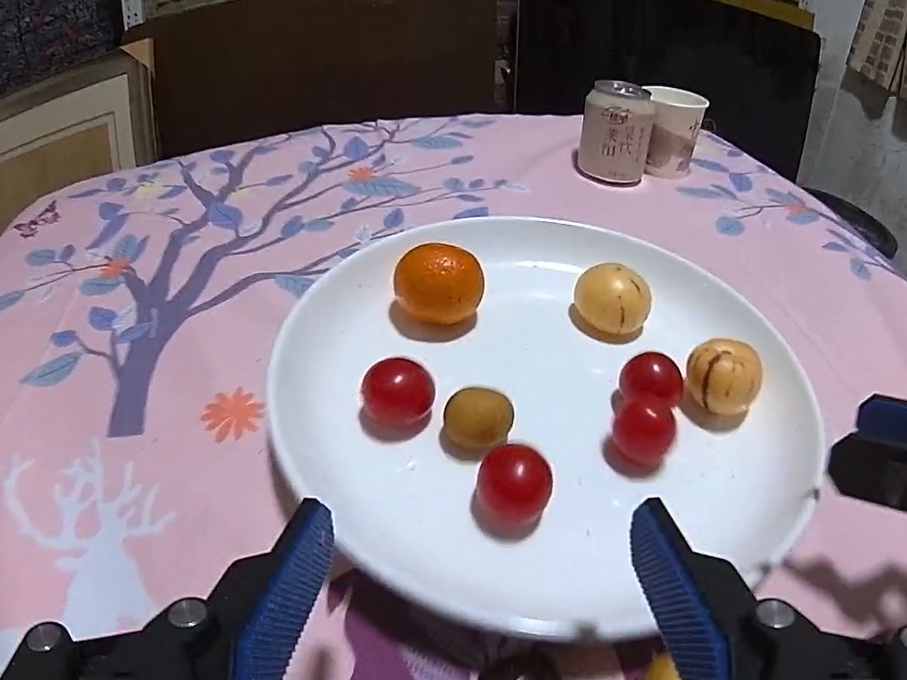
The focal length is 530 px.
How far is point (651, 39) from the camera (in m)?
1.098
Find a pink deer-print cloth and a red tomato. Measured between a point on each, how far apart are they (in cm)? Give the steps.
Pink deer-print cloth: pixel (83, 480), depth ≈ 20.2 cm
Red tomato: pixel (512, 485), depth ≈ 18.6 cm
Difference in the image plane ≈ 20.5 cm
Depth difference = 20.2 − 18.6 = 1.6 cm
Straight-line distance = √(difference in the image plane² + depth difference²) = √(20.5² + 1.6²) = 20.6 cm
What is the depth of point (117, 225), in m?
0.372
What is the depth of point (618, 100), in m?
0.415
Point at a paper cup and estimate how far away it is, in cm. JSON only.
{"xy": [675, 130], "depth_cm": 45.2}
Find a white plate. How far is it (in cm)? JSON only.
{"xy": [765, 524], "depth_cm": 18.8}
